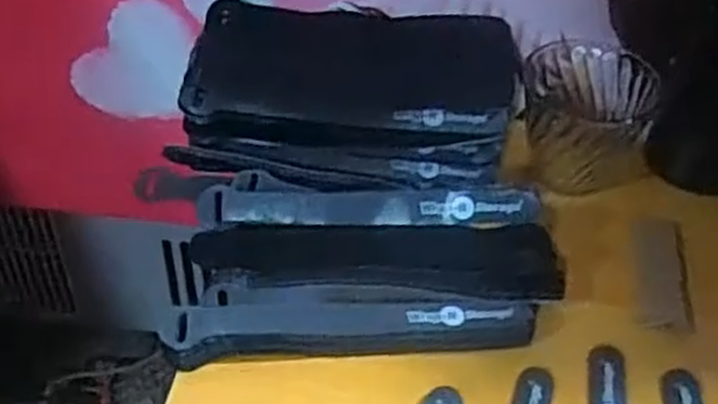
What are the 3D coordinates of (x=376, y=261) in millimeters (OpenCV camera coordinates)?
(10, 34, 471)

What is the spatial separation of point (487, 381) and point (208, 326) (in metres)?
0.155

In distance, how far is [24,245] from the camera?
0.964 metres

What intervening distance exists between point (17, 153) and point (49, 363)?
342 mm

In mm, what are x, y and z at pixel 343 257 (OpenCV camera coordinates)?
(-9, 31, 473)

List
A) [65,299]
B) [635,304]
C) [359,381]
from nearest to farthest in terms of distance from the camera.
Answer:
1. [359,381]
2. [635,304]
3. [65,299]

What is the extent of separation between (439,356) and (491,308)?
40 mm

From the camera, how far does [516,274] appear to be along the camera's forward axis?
470 millimetres

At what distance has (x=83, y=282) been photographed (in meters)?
0.967

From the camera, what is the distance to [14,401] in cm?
97.4

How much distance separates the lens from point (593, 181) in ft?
1.893

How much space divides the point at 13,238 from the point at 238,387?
61.8 centimetres

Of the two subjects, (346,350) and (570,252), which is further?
(570,252)

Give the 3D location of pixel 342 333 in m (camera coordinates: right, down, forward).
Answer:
(-0.009, 0.073, 0.465)

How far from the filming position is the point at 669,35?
579 mm

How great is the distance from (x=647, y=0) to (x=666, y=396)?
278mm

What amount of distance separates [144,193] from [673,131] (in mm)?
375

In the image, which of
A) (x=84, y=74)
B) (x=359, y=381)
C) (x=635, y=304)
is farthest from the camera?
(x=84, y=74)

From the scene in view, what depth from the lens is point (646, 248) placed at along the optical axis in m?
0.533

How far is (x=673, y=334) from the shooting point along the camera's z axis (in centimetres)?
48.0

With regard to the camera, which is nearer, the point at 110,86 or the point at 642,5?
the point at 642,5

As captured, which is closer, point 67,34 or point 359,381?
point 359,381

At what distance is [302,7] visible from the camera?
621 millimetres
